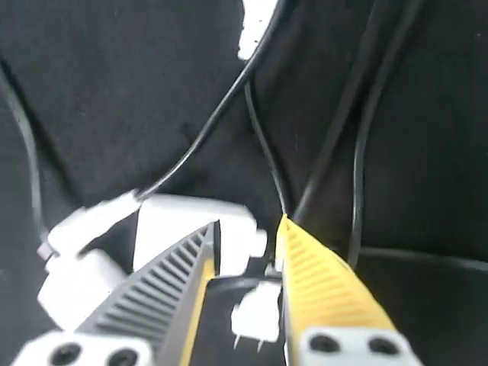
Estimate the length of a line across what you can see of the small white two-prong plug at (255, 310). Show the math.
True span ≈ 2.7 cm
Edge pixels: (254, 339), (256, 286)
Span in pixels = √((256 - 254)² + (339 - 286)²) = 53 px
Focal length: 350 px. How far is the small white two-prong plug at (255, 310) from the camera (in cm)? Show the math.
Depth = focal length × true span / span in pixels = 350 × 2.7 / 53 = 17.8 cm
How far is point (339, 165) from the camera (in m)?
0.157
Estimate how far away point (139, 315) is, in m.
0.084
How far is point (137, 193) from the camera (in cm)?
15.1
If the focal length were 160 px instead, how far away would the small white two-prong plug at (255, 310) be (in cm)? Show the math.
Depth = focal length × true span / span in pixels = 160 × 2.7 / 53 = 8.2 cm
